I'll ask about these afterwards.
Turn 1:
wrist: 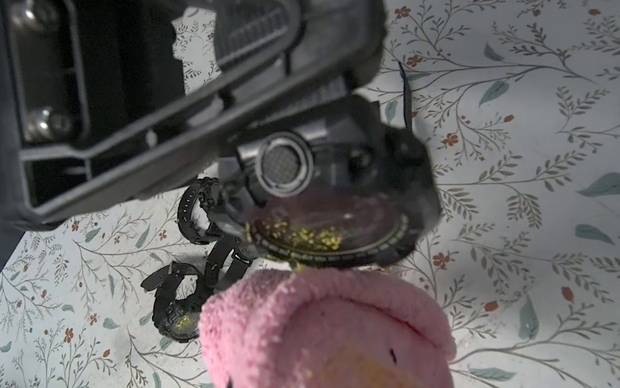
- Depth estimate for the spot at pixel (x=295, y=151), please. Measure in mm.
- Along the camera's viewing axis, the spot at pixel (x=295, y=151) is 71 mm out.
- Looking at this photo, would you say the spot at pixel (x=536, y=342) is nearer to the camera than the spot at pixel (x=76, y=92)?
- no
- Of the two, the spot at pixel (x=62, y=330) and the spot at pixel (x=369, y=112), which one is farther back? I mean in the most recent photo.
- In terms of distance to the camera, between the spot at pixel (x=62, y=330) and the spot at pixel (x=369, y=112) the larger belongs to the spot at pixel (x=62, y=330).
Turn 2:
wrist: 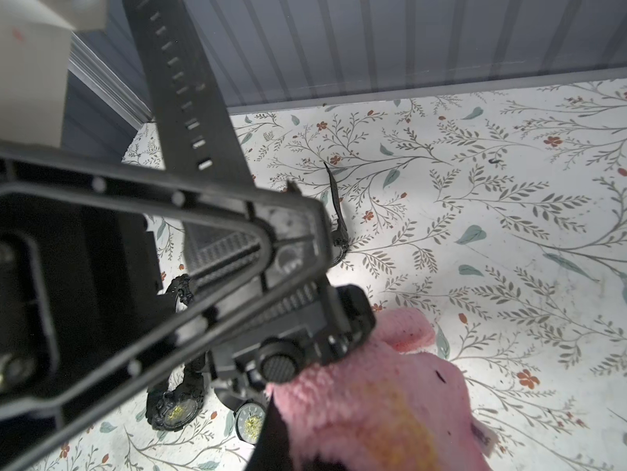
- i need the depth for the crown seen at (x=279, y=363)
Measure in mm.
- The crown seen at (x=279, y=363) appears at a camera distance of 62 mm.
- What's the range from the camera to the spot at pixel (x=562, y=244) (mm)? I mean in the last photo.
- The camera sees the spot at pixel (x=562, y=244) at a depth of 279 mm.
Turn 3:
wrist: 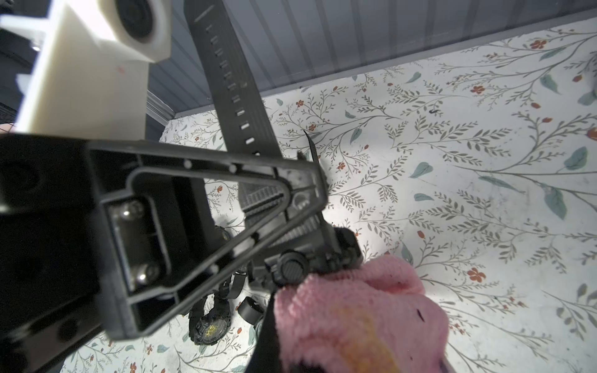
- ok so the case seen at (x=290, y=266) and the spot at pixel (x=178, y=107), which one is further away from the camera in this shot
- Of the pair the case seen at (x=290, y=266) and the spot at pixel (x=178, y=107), the one farther out is the spot at pixel (x=178, y=107).
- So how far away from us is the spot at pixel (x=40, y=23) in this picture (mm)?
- The spot at pixel (x=40, y=23) sits 78 mm from the camera.
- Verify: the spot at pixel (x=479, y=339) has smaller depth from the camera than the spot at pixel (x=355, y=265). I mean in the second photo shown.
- yes
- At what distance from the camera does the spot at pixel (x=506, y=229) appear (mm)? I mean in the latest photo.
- Measured from the camera, the spot at pixel (x=506, y=229) is 242 mm away.
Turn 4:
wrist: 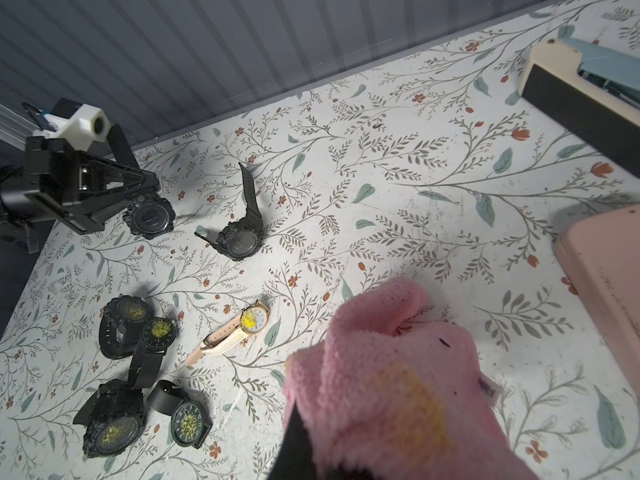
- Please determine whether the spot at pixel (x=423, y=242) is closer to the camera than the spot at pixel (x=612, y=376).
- no
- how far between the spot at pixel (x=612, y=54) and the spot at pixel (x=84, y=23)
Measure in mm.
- Taking depth into account, the spot at pixel (x=612, y=54) and the spot at pixel (x=84, y=23) are 690 mm apart.
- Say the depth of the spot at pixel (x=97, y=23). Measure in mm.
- From where the picture was taken, the spot at pixel (x=97, y=23) is about 428 mm away.
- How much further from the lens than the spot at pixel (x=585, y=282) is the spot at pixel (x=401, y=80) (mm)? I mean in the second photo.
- Compared with the spot at pixel (x=585, y=282), the spot at pixel (x=401, y=80) is farther from the lens by 178 mm.
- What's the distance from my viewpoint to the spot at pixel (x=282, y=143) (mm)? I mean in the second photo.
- From where the picture was taken, the spot at pixel (x=282, y=143) is about 464 mm away.
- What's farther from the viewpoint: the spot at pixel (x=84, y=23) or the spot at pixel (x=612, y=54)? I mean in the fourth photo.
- Of the spot at pixel (x=84, y=23) and the spot at pixel (x=612, y=54), the camera is farther from the spot at pixel (x=84, y=23).
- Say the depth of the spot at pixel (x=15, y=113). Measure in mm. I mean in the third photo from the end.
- The distance from the camera to the spot at pixel (x=15, y=113) comes out to 74 mm.
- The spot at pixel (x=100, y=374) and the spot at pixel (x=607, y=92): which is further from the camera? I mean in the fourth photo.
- For the spot at pixel (x=100, y=374) versus the spot at pixel (x=607, y=92), the deeper object is the spot at pixel (x=100, y=374).
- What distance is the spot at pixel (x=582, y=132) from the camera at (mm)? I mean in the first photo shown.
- From where the picture was taken, the spot at pixel (x=582, y=132) is about 334 mm away.
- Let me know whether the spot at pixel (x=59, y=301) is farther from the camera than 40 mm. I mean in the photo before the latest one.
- yes
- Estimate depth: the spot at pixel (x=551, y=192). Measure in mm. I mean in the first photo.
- The spot at pixel (x=551, y=192) is at a depth of 323 mm.
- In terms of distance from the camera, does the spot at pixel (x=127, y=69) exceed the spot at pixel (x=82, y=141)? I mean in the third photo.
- yes
